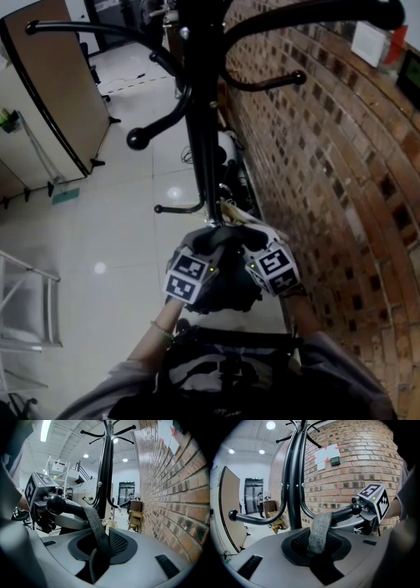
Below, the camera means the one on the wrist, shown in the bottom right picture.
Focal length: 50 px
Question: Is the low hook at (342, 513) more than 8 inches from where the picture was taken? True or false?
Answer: false

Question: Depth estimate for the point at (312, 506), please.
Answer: Looks like 58.6 centimetres.

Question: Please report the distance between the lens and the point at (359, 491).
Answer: Maybe 30.6 centimetres.

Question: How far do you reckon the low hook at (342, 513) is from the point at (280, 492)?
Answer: About 154.7 centimetres.

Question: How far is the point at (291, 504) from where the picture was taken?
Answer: I'd say 10.6 centimetres.

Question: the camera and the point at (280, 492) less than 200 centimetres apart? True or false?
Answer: true

